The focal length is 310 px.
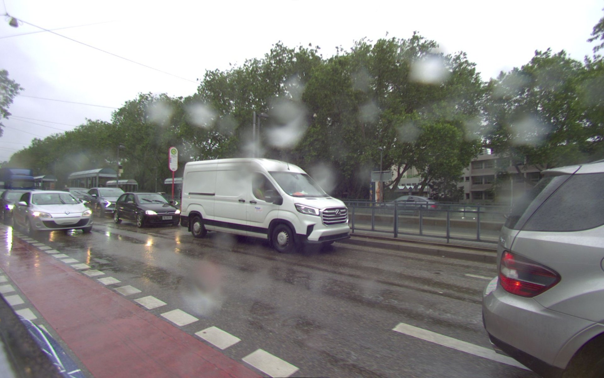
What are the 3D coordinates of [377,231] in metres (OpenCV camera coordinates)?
(2.52, 1.34, 9.82)

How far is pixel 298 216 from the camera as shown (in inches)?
286

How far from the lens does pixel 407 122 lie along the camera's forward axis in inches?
1251

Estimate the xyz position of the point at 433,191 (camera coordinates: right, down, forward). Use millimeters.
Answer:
(29814, 788, 68711)

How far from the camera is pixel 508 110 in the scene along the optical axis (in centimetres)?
4214

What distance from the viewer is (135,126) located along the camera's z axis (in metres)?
56.7

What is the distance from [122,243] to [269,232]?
13.7 ft

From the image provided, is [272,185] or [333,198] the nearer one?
[333,198]

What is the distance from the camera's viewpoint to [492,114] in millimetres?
44243

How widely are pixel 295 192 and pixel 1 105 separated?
41.6 meters

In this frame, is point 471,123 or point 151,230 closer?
point 151,230

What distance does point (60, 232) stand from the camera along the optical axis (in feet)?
35.3

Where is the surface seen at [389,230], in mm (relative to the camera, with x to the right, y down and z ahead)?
(2715, 1220, 9194)

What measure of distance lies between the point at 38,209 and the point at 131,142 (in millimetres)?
52146

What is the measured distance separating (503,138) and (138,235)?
4634 centimetres

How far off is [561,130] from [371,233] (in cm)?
4465

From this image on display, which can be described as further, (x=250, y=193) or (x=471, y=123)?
(x=471, y=123)

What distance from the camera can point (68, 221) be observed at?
1024 centimetres

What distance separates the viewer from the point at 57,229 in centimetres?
1011

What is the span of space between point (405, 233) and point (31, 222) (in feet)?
37.8

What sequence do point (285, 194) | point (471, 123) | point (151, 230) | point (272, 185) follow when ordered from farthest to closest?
1. point (471, 123)
2. point (151, 230)
3. point (272, 185)
4. point (285, 194)

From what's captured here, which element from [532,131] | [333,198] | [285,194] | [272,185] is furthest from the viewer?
[532,131]

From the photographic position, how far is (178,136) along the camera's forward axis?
171 feet
